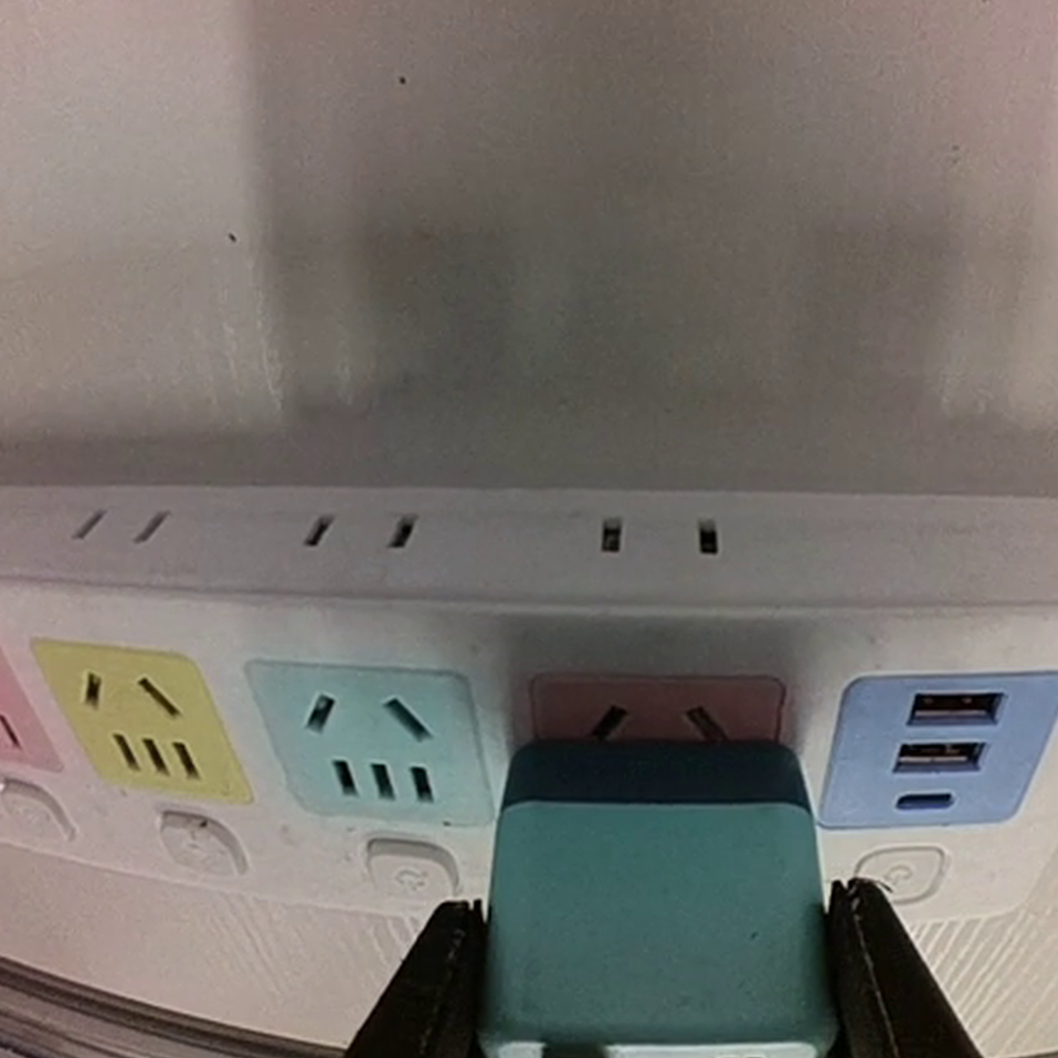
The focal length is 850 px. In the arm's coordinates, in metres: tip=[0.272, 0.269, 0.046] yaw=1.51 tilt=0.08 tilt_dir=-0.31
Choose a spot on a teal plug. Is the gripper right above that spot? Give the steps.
Teal plug: at (659, 921)
Where the gripper would land: (650, 942)
Offset right in the image ~ 0.001 m
Offset up in the image ~ 0.008 m
Image right, in the arm's axes = (cos(yaw), sin(yaw)) = (cos(1.51), sin(1.51)) = (0.061, 0.998)
Image up, in the arm's axes = (-sin(yaw), cos(yaw)) = (-0.998, 0.061)
Move = offset right * image right + offset up * image up = 0.001 * (0.061, 0.998) + 0.008 * (-0.998, 0.061) = (-0.008, 0.001) m
Goal = tip + move = (0.272, 0.269) + (-0.008, 0.001) = (0.264, 0.270) m
Distance to move = sqrt((-0.008)**2 + 0.001**2) = 0.008 m
Lined up (within 0.02 m)? 0.008 < 0.02, so yes
